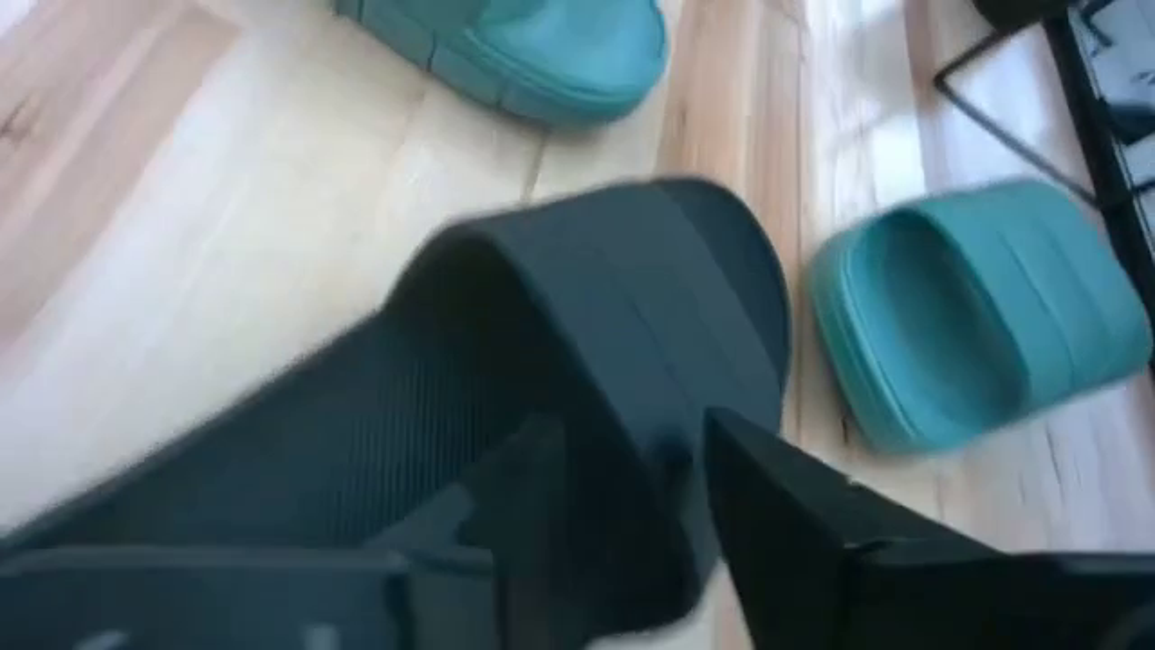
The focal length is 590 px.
Pushing the teal slide near x=980, y=313 in a straight line until it touches the black slide near x=627, y=322: which way does the teal slide near x=980, y=313 travel in the camera's view, left or right? Return JSON.
=> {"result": "left"}
If the teal slide near x=980, y=313 and the black slide near x=627, y=322 were towed in a line straight toward the camera, would the teal slide near x=980, y=313 be in front? Return JSON.
=> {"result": "no"}
If the teal slide near x=980, y=313 were moved slightly rightward in the frame, would it get farther from the black slide near x=627, y=322 in the image? Return JSON.
=> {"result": "yes"}
Starting at the camera, which would the arm touch after the shorter straight move, the black slide near x=627, y=322 or the teal slide near x=980, y=313? Return JSON.
=> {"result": "the black slide"}
